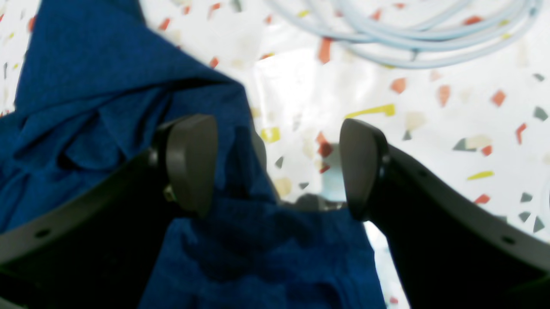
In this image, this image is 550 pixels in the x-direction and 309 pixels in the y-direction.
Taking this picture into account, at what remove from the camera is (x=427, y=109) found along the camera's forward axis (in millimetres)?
135

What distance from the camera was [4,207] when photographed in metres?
0.171

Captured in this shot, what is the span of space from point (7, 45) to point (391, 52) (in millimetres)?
292

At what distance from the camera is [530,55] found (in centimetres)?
12.2

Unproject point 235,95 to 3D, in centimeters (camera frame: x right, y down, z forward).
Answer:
(-2.5, -3.7, 14.8)

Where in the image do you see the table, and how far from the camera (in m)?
(429,129), 0.136 m

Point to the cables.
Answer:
[408,38]

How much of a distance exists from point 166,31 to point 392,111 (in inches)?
6.09

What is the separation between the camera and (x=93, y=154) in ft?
0.477

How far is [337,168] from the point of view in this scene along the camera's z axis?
5.82 inches

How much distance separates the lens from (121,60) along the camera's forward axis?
13.2 cm

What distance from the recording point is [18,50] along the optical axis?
0.186m

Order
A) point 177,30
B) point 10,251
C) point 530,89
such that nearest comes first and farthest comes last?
point 10,251
point 530,89
point 177,30

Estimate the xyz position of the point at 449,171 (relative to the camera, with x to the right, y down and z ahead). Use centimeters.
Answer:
(10.2, 1.0, 13.6)

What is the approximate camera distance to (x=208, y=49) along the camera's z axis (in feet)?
0.507

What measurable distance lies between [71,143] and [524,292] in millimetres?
206

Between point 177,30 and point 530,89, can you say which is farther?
point 177,30

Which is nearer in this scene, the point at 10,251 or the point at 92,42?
the point at 10,251
